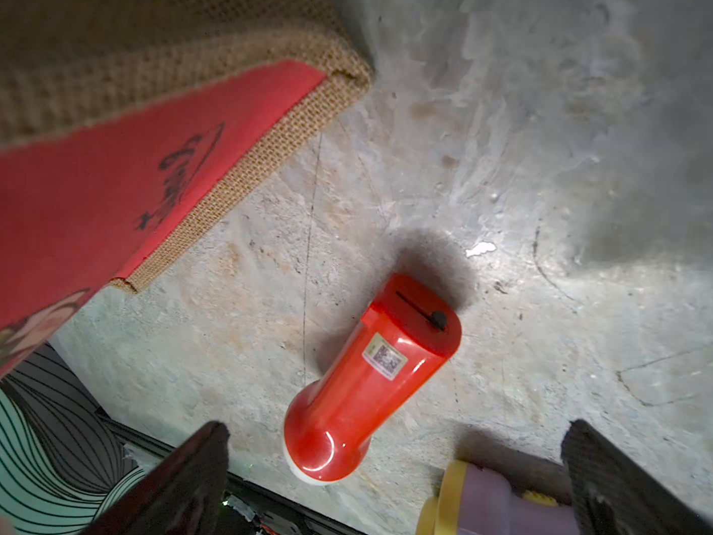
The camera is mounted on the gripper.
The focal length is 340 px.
1. Where does the red flashlight at pixel (370,376) sit laterally compared with the fingertips, in millimetres? Positive means right.
-8
2. Given the gripper's current pointing direction, how far ahead of the fingertips is the red flashlight at pixel (370,376), in millimetres?
37
